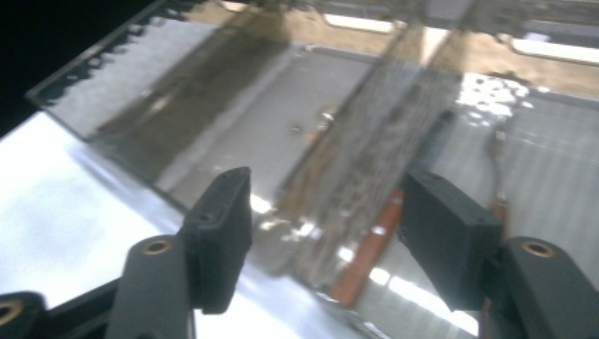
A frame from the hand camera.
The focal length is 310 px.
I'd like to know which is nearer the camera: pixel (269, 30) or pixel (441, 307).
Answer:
Pixel (441, 307).
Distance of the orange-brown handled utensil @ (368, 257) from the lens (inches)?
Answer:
8.6 inches.
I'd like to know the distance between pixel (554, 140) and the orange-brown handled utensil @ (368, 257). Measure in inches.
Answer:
6.8 inches.
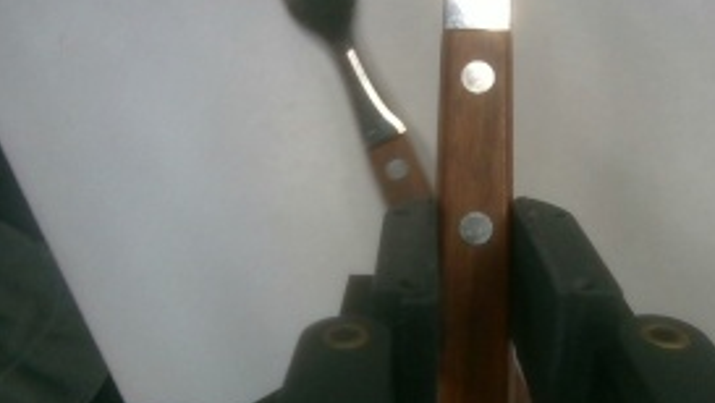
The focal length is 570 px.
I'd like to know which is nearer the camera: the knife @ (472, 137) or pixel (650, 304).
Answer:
The knife @ (472, 137).
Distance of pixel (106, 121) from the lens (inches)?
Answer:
7.8 inches.
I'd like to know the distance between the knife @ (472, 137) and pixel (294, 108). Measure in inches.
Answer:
4.2 inches.
